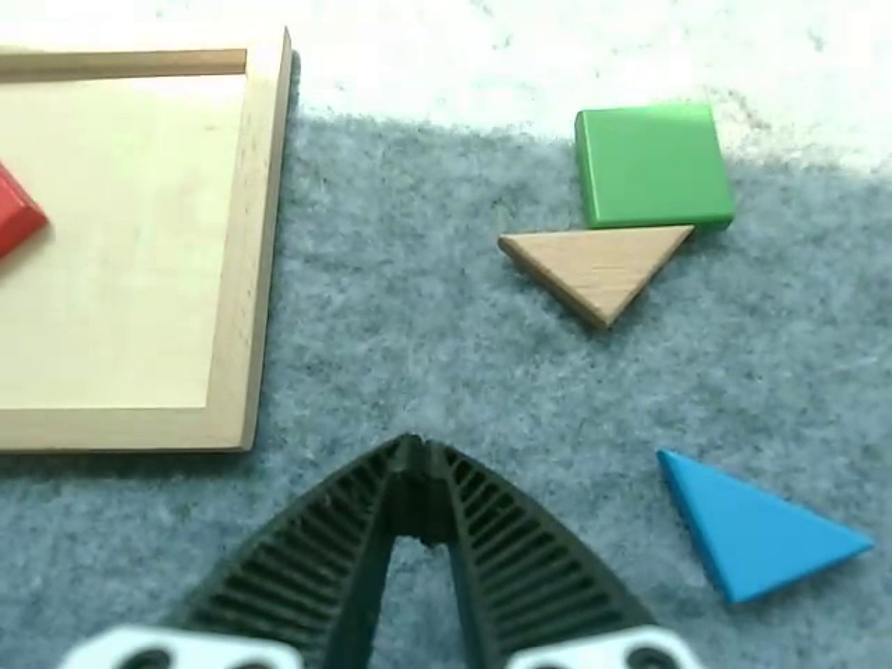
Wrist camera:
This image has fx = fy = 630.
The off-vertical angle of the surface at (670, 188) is 90 deg.
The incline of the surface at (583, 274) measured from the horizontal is 1 deg.
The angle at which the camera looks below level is 73 deg.
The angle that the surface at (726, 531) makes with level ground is 2 deg.
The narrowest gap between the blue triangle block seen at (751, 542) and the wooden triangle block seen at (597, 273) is 3.1cm.
